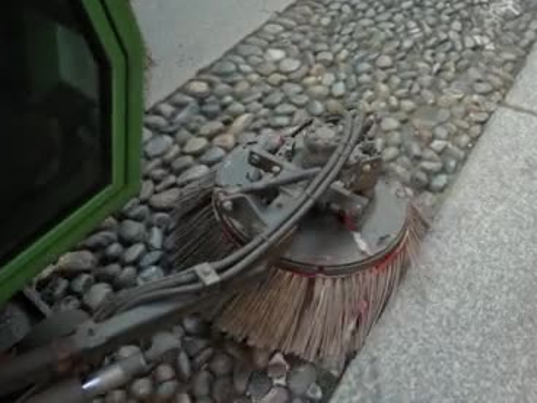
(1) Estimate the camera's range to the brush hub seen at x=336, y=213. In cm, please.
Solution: 269.1 cm from the camera.
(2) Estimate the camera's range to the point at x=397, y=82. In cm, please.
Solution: 372.2 cm from the camera.
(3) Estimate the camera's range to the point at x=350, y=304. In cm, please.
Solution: 269.8 cm from the camera.
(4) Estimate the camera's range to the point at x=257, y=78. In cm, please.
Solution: 371.5 cm from the camera.
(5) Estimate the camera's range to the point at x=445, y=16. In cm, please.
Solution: 413.4 cm from the camera.
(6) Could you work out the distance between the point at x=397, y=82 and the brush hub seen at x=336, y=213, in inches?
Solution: Around 45.5 in, point to point.
